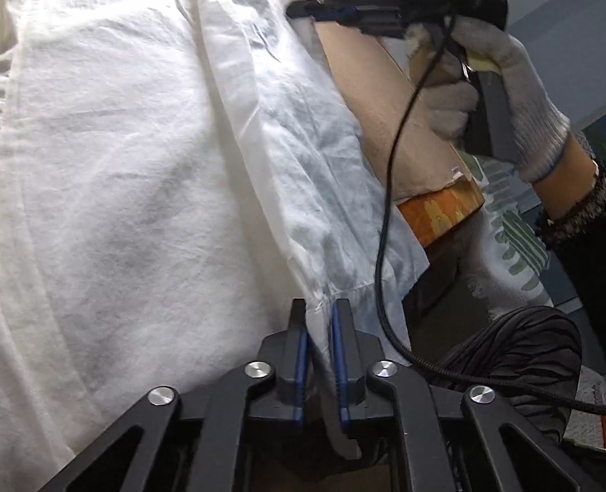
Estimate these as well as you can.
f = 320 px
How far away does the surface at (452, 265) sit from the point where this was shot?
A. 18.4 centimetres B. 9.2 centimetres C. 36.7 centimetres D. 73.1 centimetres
D
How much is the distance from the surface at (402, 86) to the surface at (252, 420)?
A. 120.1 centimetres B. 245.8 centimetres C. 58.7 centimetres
C
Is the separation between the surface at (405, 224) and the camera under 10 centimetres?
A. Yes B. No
B
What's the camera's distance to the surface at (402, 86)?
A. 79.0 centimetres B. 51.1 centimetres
B
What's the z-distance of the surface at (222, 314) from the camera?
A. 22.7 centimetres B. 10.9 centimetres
B
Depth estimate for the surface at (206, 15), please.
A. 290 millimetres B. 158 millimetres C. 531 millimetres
B
